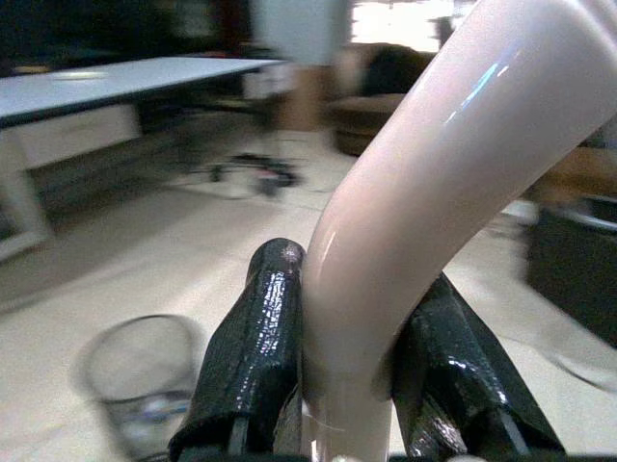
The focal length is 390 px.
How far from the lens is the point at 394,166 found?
0.199ft

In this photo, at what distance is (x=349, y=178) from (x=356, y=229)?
1.4 centimetres

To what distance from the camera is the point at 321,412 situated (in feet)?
0.258

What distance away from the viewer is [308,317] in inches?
2.86

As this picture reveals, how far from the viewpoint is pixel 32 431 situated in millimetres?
872

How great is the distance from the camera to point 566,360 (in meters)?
0.964

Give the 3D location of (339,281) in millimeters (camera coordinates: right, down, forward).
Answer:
(5, 9, 65)

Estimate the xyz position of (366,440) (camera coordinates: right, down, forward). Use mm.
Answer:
(12, 47, 86)

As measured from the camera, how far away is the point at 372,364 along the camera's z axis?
7.1 centimetres

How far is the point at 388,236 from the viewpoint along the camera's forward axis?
6.0 cm

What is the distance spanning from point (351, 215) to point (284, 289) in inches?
0.83

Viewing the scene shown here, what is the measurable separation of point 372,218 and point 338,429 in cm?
4.8

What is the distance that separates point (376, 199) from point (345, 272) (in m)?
0.013

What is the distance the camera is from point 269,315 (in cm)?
6.5

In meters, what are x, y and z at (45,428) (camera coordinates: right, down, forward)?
(-0.596, 0.450, 0.876)

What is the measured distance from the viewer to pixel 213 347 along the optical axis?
0.200ft
